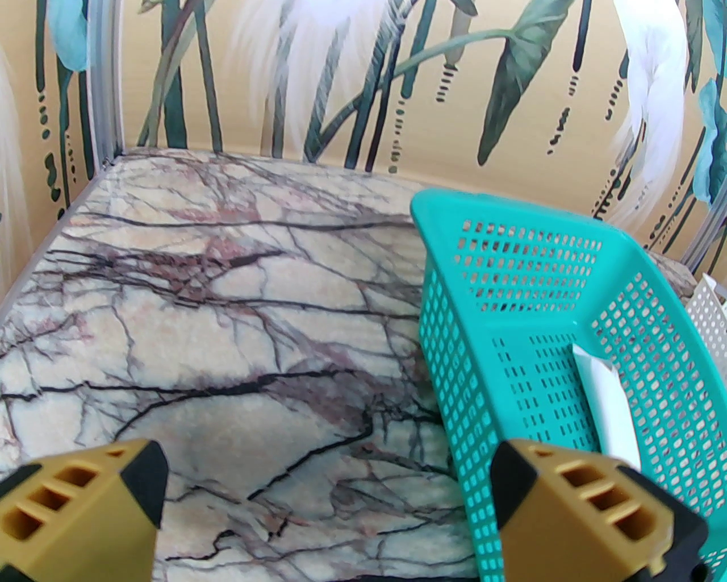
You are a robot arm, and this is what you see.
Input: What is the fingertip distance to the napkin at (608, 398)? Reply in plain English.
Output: That's about 26.3 centimetres.
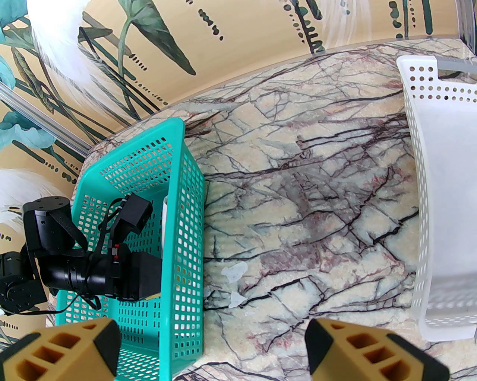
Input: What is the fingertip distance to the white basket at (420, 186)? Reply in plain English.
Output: That's about 23.1 centimetres.
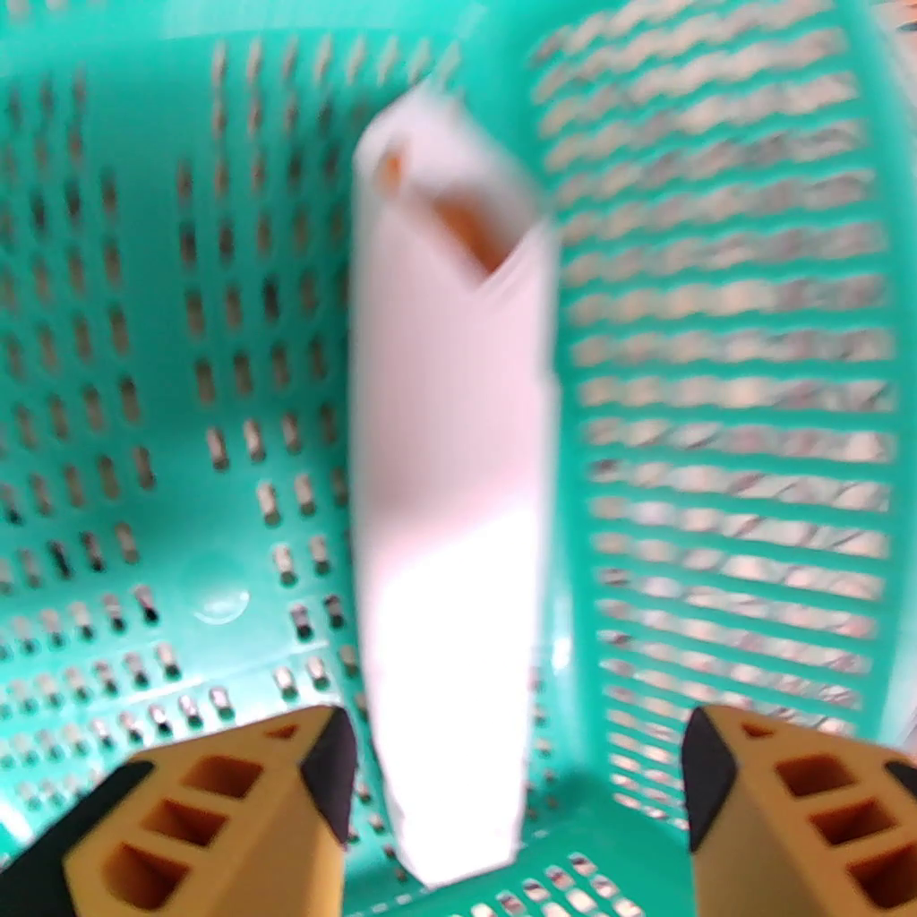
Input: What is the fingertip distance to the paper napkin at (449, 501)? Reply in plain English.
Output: That's about 4.6 centimetres.
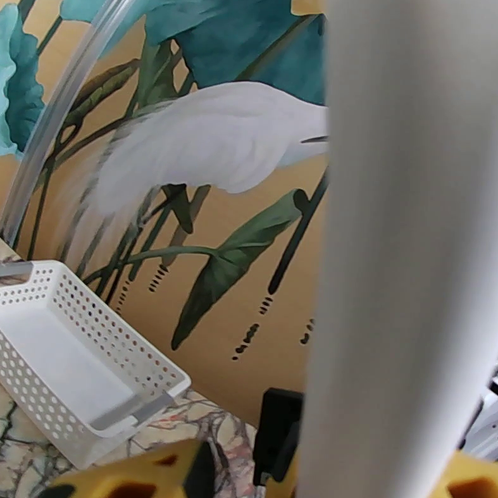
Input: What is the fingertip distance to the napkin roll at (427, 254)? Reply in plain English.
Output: That's about 6.6 centimetres.
